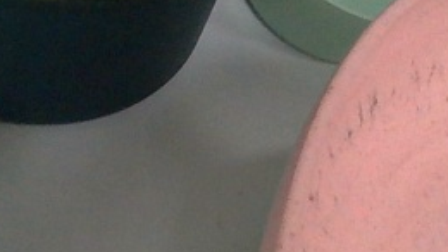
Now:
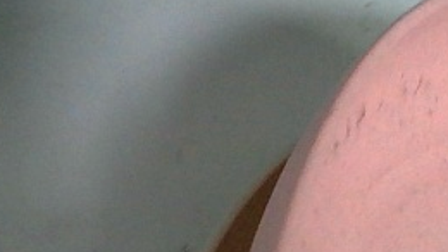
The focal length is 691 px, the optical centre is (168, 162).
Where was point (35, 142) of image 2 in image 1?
[122, 226]
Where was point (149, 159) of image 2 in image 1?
[198, 228]
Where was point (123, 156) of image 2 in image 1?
[180, 228]
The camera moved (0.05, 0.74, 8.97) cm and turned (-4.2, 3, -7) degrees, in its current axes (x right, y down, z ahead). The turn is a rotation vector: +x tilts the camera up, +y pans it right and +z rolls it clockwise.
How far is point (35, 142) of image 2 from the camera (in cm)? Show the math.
Same point in image 1: (122, 226)
Lens distortion: small
Corrected for the turn = (122, 226) rotated by (4.2, -3, 7) degrees = (81, 167)
Disparity in x = 81 − 35 = 46 px
Pixels from centre = 81 − 168 = -87 px
Depth = (focal length × move right − pixels from centre × move ahead) / disparity = (691 × 0.05 − (-87) × 8.97) / 46 = (34.55 − (-780.39)) / 46 = 814.94 / 46 = 17.7 cm
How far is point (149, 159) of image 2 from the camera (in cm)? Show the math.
Same point in image 1: (198, 228)
Lens distortion: small
Corrected for the turn = (198, 228) rotated by (4.2, -3, 7) degrees = (157, 178)
Disparity in y = 178 − 159 = 19 px
Pixels from centre = 178 − 162 = 16 px
Depth = (focal length × move down − pixels from centre × move ahead) / disparity = (691 × 0.74 − 16 × 8.97) / 19 = (511.34 − 143.52) / 19 = 367.82 / 19 = 19.4 cm
